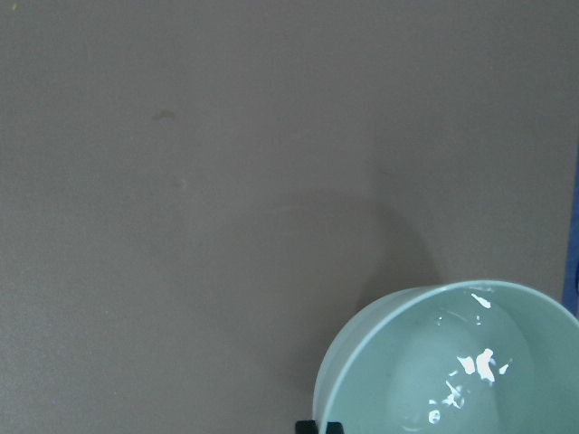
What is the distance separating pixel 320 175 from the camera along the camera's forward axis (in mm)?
198

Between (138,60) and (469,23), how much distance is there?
0.486 feet

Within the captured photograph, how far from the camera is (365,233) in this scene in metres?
0.207

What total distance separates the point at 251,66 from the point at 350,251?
0.323 ft

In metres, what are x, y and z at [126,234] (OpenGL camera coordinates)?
(-0.076, -0.007, -0.195)

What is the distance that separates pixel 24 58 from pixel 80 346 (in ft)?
0.438

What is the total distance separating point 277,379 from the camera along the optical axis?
21.9 centimetres

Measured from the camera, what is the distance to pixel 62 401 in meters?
0.210

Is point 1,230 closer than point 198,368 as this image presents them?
Yes

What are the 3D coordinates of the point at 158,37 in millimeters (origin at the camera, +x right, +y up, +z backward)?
(-56, 78, -179)

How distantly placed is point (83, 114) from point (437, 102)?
6.29 inches

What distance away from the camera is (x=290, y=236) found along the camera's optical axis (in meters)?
0.203

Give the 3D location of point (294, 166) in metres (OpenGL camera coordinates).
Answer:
(0.002, 0.024, -0.196)

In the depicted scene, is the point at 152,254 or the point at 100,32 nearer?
the point at 100,32

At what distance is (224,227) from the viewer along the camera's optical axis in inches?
7.85

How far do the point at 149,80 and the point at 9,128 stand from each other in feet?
0.210

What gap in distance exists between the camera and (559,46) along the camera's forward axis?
197 millimetres

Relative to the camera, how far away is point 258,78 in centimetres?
18.6

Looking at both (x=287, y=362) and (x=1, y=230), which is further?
(x=287, y=362)

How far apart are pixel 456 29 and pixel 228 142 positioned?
116 millimetres

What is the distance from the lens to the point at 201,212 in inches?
7.75
